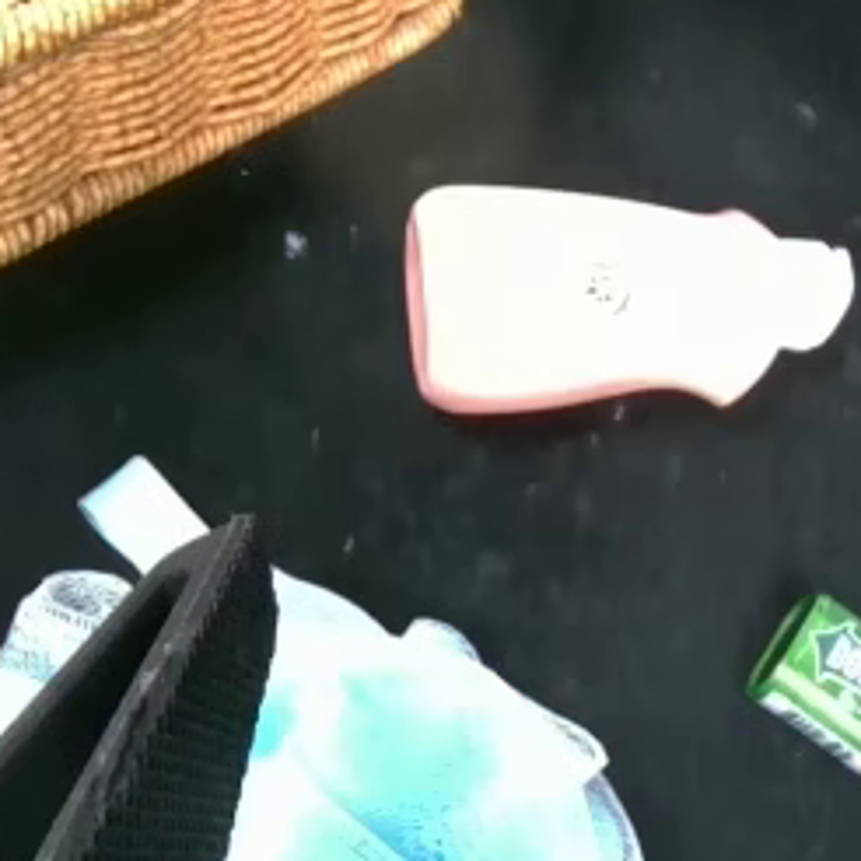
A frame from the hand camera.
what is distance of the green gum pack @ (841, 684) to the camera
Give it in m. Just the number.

0.269

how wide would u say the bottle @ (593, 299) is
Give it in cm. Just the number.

4.6

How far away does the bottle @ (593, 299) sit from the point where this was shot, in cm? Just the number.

26.7

